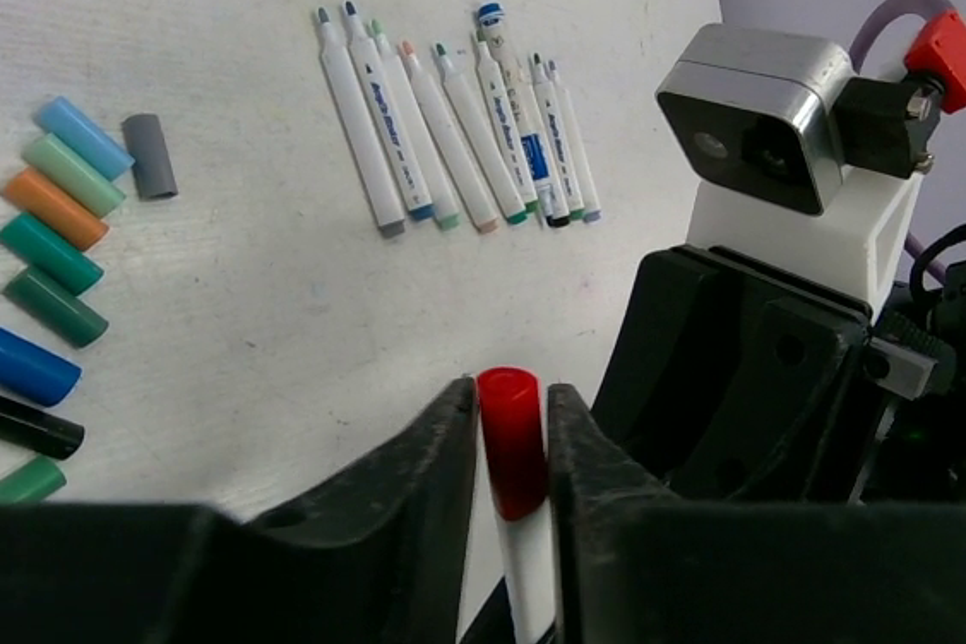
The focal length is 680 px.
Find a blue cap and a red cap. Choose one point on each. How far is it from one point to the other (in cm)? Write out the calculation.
Blue cap: pixel (59, 117), depth ≈ 22.9 cm
Red cap: pixel (507, 391), depth ≈ 12.9 cm
Difference across the image ≈ 18.0 cm
Depth difference = 22.9 - 12.9 = 10.0 cm
Total distance = √(difference across the image² + depth difference²) = √(18.0² + 10.0²) = 20.6 cm
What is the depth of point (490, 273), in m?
0.401
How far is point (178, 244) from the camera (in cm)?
26.5
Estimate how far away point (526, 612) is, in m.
0.154
